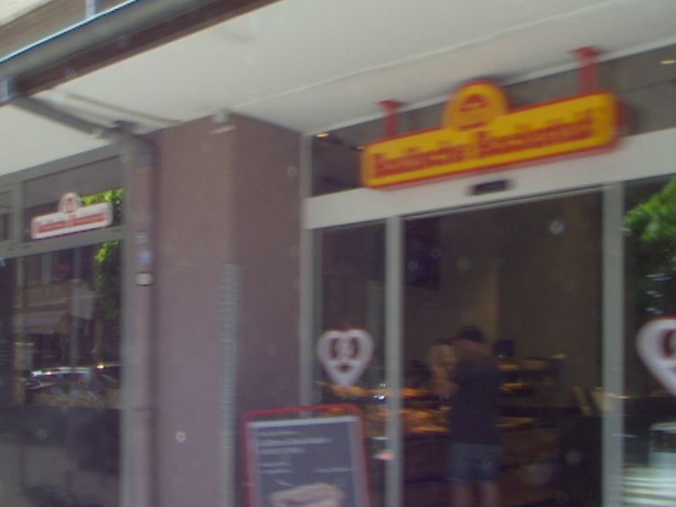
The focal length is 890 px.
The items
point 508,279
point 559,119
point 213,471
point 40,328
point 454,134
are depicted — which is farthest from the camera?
point 508,279

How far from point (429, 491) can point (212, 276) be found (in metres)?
2.41

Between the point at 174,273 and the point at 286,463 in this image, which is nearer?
the point at 286,463

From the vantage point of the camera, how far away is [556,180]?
4965mm

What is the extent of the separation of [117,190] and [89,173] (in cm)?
134

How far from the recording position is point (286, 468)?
524 cm

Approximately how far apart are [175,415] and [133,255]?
115 cm

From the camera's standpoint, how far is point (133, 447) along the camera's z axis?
594 centimetres

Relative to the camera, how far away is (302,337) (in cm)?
604

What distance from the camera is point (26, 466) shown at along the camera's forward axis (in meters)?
6.69

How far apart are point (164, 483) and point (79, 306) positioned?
105 inches

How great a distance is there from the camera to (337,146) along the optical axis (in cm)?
570

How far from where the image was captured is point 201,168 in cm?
580

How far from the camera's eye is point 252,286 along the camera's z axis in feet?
20.0

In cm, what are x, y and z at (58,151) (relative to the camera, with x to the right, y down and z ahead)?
(-210, -74, 657)

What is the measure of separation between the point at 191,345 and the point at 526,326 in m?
4.64

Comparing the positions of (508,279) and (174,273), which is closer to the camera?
(174,273)

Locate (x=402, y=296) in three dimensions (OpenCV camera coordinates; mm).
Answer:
(883, 603, 12752)

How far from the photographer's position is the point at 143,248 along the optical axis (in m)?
6.07

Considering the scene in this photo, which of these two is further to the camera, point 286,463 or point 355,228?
point 355,228

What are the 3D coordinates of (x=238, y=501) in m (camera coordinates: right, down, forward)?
(-0.60, 1.41, 5.15)

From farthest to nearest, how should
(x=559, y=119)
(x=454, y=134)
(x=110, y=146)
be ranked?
(x=110, y=146), (x=454, y=134), (x=559, y=119)

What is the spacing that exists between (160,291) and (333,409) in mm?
1684
